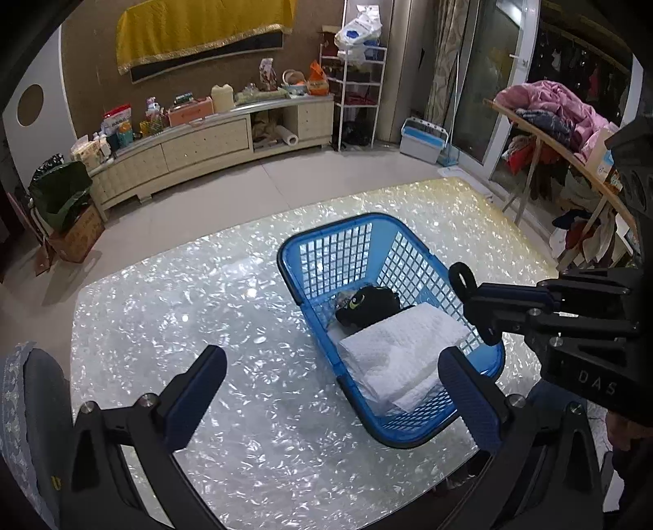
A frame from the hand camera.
Query: does the folded white towel at (400, 347) sit closer to the lens than pixel (229, 215) does
(yes/no)
Result: yes
Query: Checking: how far is the glittery white table at (184, 310) from my camera right now?
Result: approx. 37.2 cm
Query: Given the blue plastic basket at (327, 232) and the blue-white box at (423, 137), return the one closer to the camera.
Result: the blue plastic basket
Query: Which is further off, the long cream cabinet at (204, 143) or pixel (301, 307)?
Result: the long cream cabinet at (204, 143)
Query: Taking pixel (535, 334) as the reference, how far behind it is pixel (275, 89) in depth?
Result: approx. 112.7 cm
